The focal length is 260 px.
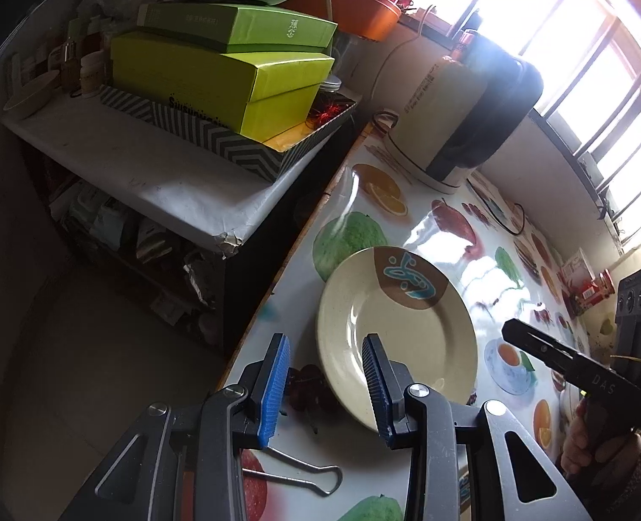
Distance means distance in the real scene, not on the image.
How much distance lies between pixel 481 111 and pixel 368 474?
0.370m

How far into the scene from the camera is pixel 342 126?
39.9 centimetres

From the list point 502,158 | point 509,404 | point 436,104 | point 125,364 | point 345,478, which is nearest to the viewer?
point 345,478

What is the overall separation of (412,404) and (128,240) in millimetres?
527

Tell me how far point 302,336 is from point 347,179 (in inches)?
6.99

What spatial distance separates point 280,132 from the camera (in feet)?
0.915

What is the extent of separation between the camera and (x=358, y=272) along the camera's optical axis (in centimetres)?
18.9

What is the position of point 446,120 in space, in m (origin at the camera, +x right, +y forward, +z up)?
(0.158, 0.269, 0.181)

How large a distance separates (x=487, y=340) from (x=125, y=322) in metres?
0.871

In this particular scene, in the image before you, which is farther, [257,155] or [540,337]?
[257,155]

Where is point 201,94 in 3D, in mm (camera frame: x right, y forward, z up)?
(-111, 188, 156)

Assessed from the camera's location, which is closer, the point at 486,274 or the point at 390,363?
the point at 390,363

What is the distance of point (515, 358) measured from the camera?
0.230 meters

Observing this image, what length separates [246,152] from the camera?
216 mm

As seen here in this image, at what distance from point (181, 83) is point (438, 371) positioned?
0.349 metres

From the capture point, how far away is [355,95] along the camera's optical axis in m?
0.470

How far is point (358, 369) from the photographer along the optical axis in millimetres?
157

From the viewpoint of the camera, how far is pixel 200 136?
22.0 cm

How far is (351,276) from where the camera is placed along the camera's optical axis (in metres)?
0.184

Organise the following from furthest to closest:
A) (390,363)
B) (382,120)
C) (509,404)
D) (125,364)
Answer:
(125,364) > (382,120) > (509,404) > (390,363)

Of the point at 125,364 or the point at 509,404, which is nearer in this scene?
the point at 509,404

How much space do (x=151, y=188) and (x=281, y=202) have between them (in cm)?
13.2

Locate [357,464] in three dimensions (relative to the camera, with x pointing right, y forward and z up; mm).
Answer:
(24, 129, -131)
